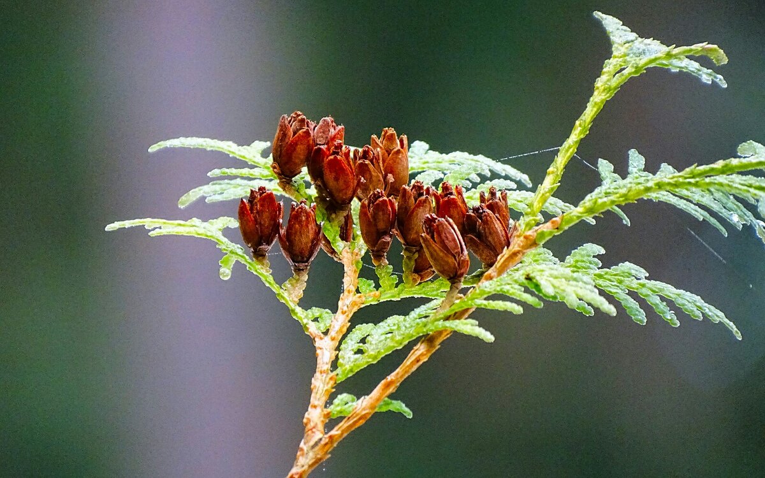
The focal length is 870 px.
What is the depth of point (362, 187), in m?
0.135
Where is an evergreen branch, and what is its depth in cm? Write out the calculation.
Position in the image: (611, 83)
Endpoints: (520, 229), (699, 43)
Size in pixels = sqrt((699 - 520)**2 + (229 - 43)**2) = 258 px
True size ~ 3.8 cm
Depth = focal length * true size / size in pixels = 870 * 3.8 / 258 = 12.8 cm
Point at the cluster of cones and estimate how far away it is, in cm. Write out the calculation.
Position in the image: (376, 210)
Endpoints: (252, 190), (509, 240)
Size in pixels = sqrt((509 - 252)**2 + (240 - 190)**2) = 262 px
True size ~ 3.9 cm
Depth = focal length * true size / size in pixels = 870 * 3.9 / 262 = 13.0 cm
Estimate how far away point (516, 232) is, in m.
0.126
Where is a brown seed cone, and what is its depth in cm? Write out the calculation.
Position in the image: (377, 224)
Endpoints: (377, 190), (378, 264)
Size in pixels = sqrt((378 - 377)**2 + (264 - 190)**2) = 74 px
True size ~ 1.1 cm
Depth = focal length * true size / size in pixels = 870 * 1.1 / 74 = 12.9 cm
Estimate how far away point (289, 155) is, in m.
0.136
